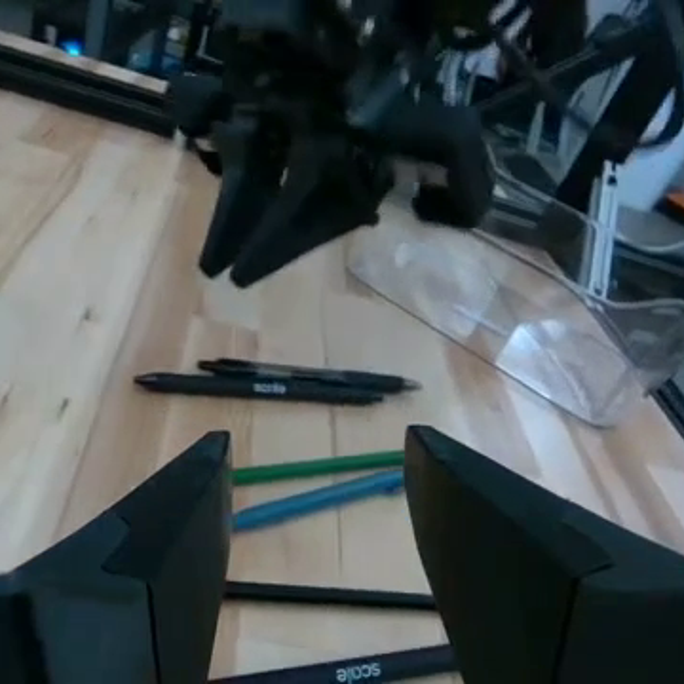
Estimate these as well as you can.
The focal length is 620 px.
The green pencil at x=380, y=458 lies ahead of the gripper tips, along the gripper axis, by 8 inches.
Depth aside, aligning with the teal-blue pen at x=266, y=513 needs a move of 0 inches to the left and 4 inches down.
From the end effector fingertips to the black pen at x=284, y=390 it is 9 inches.
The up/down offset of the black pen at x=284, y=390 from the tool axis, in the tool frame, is 3 inches down.
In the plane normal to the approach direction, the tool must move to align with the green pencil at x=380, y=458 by 2 inches to the right and 4 inches down.
